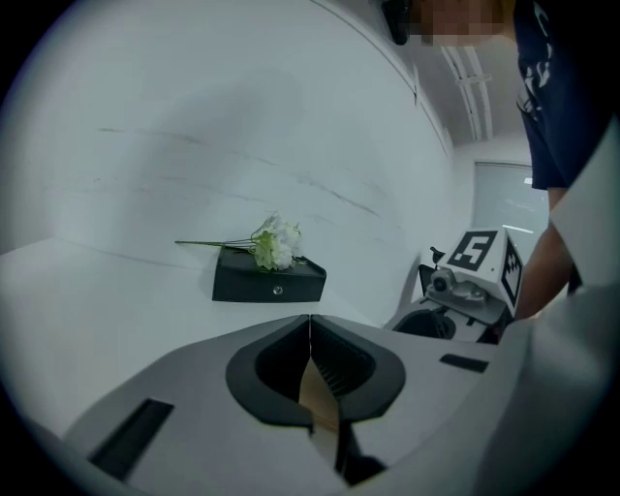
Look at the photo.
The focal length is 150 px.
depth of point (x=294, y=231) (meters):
0.360
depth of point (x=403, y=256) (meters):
0.857
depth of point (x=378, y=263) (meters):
0.712
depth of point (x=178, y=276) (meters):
0.267
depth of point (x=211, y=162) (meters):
0.289
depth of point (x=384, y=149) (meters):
0.569
